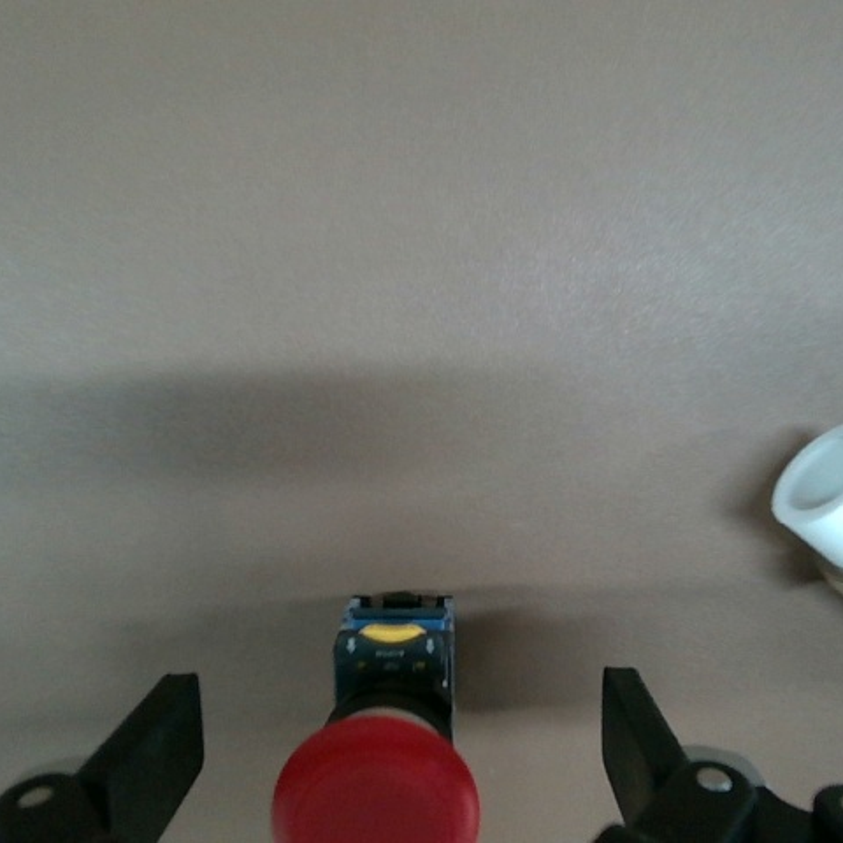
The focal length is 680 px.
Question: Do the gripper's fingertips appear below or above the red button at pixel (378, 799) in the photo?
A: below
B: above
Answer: B

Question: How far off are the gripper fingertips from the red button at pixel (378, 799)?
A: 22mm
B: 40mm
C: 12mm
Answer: B

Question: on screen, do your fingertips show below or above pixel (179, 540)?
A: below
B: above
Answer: A

